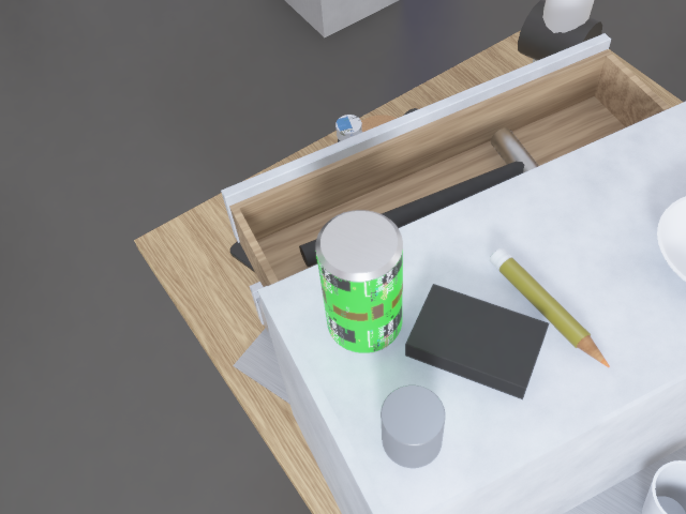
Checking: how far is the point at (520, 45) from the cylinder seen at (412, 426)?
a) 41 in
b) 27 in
b
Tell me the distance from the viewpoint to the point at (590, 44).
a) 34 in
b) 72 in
a
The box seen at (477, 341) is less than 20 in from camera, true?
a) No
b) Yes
a
